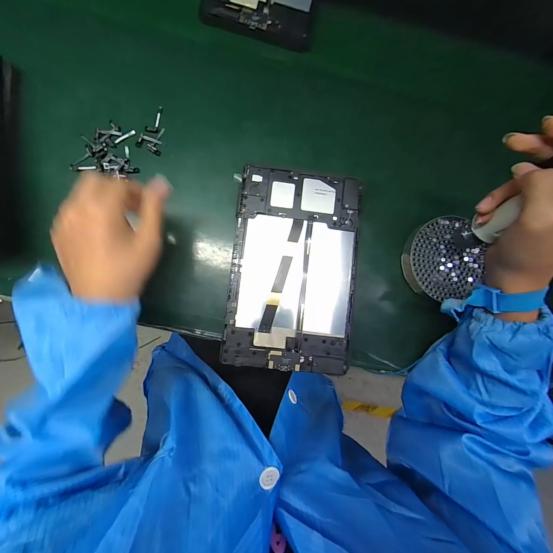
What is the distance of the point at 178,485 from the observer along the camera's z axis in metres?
0.21

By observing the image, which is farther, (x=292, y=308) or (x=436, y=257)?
(x=436, y=257)

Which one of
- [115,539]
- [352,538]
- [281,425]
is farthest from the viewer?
[281,425]

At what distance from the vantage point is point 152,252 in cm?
24.2

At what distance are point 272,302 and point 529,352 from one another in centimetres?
25.6

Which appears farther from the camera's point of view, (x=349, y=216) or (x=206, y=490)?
(x=349, y=216)

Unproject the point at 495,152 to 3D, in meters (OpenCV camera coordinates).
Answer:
(0.298, -0.169, 0.337)

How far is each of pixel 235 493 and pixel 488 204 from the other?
34.5cm

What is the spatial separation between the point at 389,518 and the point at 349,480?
42 mm

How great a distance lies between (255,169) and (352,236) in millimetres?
147

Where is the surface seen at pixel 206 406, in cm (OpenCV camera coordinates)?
(-8.5, 15.7, 30.1)

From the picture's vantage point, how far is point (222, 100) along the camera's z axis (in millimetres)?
332

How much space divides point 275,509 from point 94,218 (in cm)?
28.8

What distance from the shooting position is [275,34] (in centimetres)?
34.0

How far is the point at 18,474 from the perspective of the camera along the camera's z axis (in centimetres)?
21.2

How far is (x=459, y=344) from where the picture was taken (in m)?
0.28

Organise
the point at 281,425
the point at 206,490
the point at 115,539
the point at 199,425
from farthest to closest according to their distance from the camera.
the point at 281,425
the point at 199,425
the point at 206,490
the point at 115,539

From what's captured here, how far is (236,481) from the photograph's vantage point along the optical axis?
0.23 meters

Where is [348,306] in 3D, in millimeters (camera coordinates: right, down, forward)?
(88, 37, 302)

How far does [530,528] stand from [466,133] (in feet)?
1.52

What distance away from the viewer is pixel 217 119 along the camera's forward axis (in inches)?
13.02

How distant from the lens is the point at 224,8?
1.111ft
